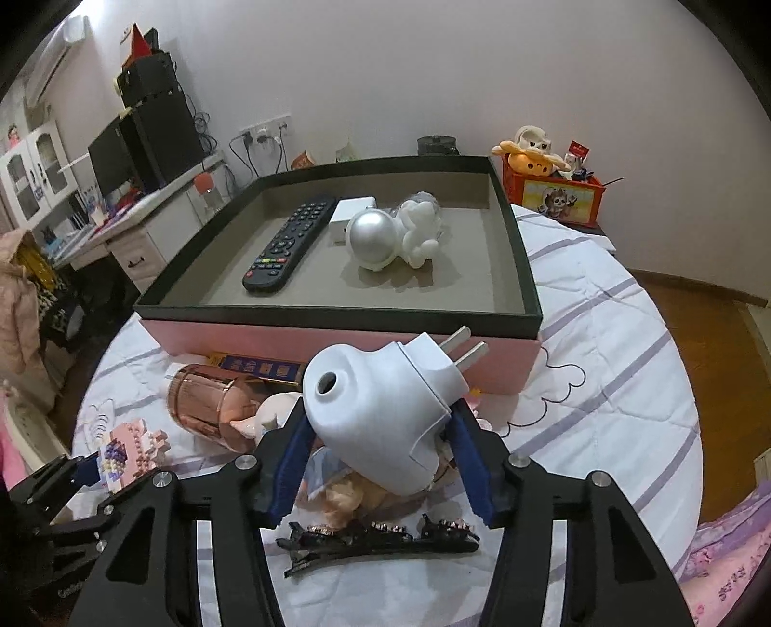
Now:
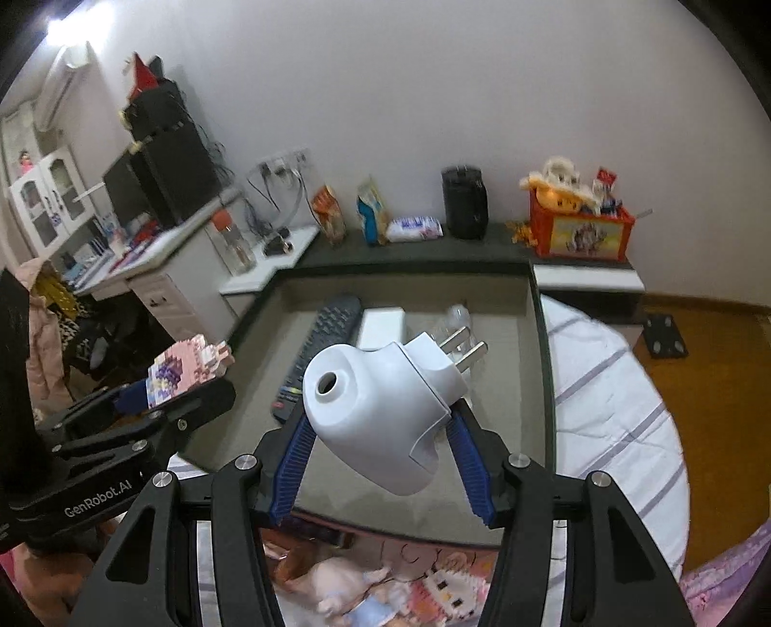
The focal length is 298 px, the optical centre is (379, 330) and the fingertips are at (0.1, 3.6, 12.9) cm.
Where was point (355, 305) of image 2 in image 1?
[331, 200]
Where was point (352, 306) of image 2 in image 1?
[328, 200]
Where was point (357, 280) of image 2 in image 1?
[333, 182]
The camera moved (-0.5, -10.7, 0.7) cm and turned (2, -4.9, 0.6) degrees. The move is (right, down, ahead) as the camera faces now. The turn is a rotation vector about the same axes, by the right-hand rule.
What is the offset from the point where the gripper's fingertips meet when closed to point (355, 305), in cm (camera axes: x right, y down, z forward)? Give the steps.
In image 1: (331, 200)
Lens distortion: too large to triangulate
Depth ≈ 30.6 cm
Right of the camera = (x − centre x) × depth ÷ focal length = (355 − 379) × 30.6 ÷ 298 = -2.5 cm
Down from the camera = (y − centre y) × depth ÷ focal length = (305 − 330) × 30.6 ÷ 298 = -2.6 cm
From the fingertips = (right, down, depth) − fingertips = (-2.5, -2.6, 30.6) − (0.1, 3.6, 12.9) = (-2.6, -6.2, 17.7) cm
Between the fingers? no
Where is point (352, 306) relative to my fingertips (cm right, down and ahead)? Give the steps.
In image 1: (328, 200)
Lens distortion: too large to triangulate
Depth ≈ 30.6 cm
Right of the camera = (x − centre x) × depth ÷ focal length = (352 − 379) × 30.6 ÷ 298 = -2.8 cm
Down from the camera = (y − centre y) × depth ÷ focal length = (306 − 330) × 30.6 ÷ 298 = -2.5 cm
From the fingertips = (right, down, depth) − fingertips = (-2.8, -2.5, 30.6) − (0.1, 3.6, 12.9) = (-2.9, -6.1, 17.7) cm
Between the fingers? no
